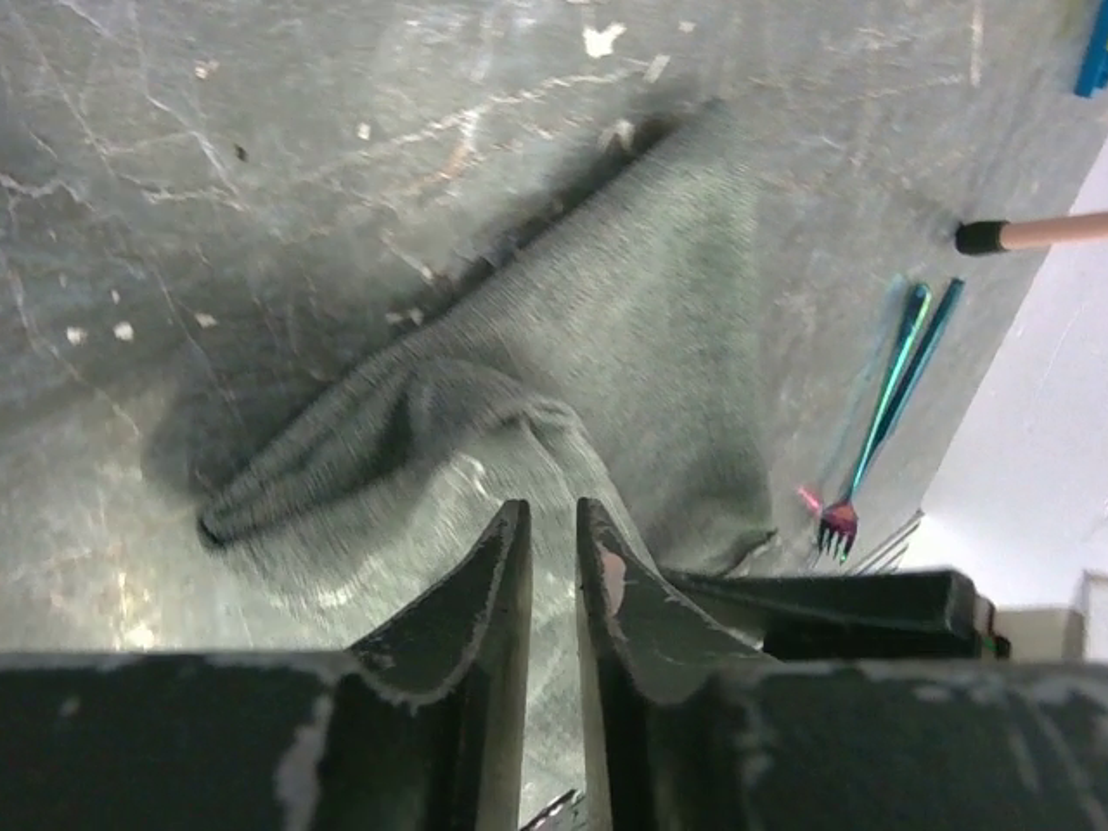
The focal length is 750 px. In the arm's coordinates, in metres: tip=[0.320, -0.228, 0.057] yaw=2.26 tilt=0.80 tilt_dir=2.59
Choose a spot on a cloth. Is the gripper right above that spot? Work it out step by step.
Cloth: pixel (637, 321)
Where the gripper would land: (467, 451)
Offset right in the image: about 0.073 m
Offset up in the image: about -0.002 m
Image right, in the arm's axes = (cos(yaw), sin(yaw)) = (cos(2.26), sin(2.26)) = (-0.636, 0.772)
Image up, in the arm's axes = (-sin(yaw), cos(yaw)) = (-0.772, -0.636)
Move = offset right * image right + offset up * image up = 0.073 * (-0.636, 0.772) + (-0.002) * (-0.772, -0.636) = (-0.045, 0.058) m
New position = tip + move = (0.320, -0.228) + (-0.045, 0.058) = (0.275, -0.170) m
Length of the move = sqrt((-0.045)^2 + 0.058^2) = 0.073 m
Lined up (within 0.02 m)? 0.073 >= 0.02, so no
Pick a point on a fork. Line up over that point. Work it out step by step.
Fork: pixel (897, 390)
Where the gripper would land: (467, 451)
Offset right in the image: about 0.355 m
Offset up in the image: about -0.170 m, after correcting for the viewing angle (in raw pixels, the point is above the landing spot)
Image right, in the arm's axes = (cos(yaw), sin(yaw)) = (cos(2.26), sin(2.26)) = (-0.636, 0.772)
Image up, in the arm's axes = (-sin(yaw), cos(yaw)) = (-0.772, -0.636)
Move = offset right * image right + offset up * image up = 0.355 * (-0.636, 0.772) + (-0.170) * (-0.772, -0.636) = (-0.095, 0.382) m
New position = tip + move = (0.320, -0.228) + (-0.095, 0.382) = (0.225, 0.154) m
Length of the move = sqrt((-0.095)^2 + 0.382^2) = 0.394 m
Lined up before moving (within 0.02 m)? 0.394 >= 0.02, so no
